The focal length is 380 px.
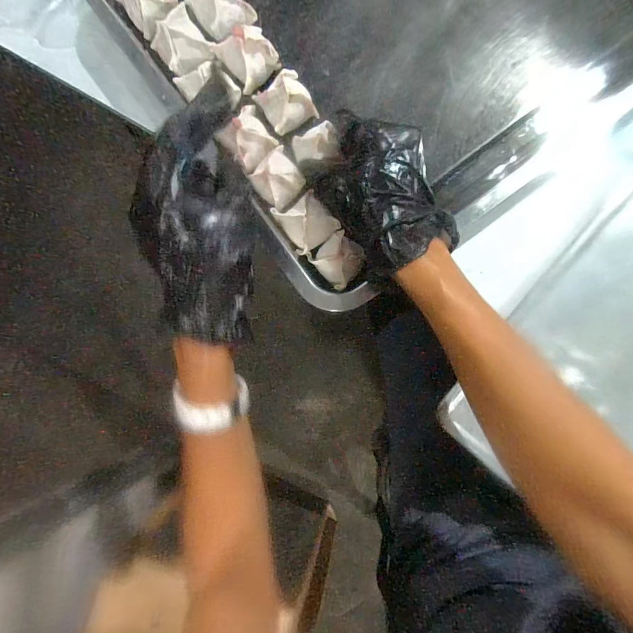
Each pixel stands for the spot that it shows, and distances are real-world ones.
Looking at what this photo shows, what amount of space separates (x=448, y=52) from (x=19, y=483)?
2.564 feet

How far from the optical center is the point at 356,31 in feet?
1.234

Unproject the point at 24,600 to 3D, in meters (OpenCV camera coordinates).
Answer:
(-0.427, 0.418, 0.542)

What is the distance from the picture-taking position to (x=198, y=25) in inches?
14.42

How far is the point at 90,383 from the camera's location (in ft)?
2.373

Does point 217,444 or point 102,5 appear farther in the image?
point 102,5

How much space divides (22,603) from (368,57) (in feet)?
2.729

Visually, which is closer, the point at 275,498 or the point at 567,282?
the point at 567,282

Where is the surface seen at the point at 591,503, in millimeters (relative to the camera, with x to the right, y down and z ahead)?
(151, 104, 201)

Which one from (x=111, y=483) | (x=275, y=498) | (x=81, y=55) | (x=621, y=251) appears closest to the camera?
(x=621, y=251)

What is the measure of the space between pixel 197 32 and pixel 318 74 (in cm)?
11.3

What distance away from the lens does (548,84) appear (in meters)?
0.344

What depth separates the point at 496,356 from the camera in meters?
0.232

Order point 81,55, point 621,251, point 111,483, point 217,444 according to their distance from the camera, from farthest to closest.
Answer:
point 111,483 > point 81,55 > point 621,251 > point 217,444

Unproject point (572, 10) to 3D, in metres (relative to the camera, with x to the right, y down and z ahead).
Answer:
(0.233, -0.275, 0.359)

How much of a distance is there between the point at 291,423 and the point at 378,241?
2.581 ft

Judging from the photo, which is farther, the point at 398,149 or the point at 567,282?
the point at 567,282

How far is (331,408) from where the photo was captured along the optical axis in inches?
39.01

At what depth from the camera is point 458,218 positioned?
307 millimetres

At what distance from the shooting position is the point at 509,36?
35.7 centimetres

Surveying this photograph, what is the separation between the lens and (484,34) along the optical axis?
0.359m

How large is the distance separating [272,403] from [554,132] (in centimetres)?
80.5

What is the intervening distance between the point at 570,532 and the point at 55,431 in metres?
0.734
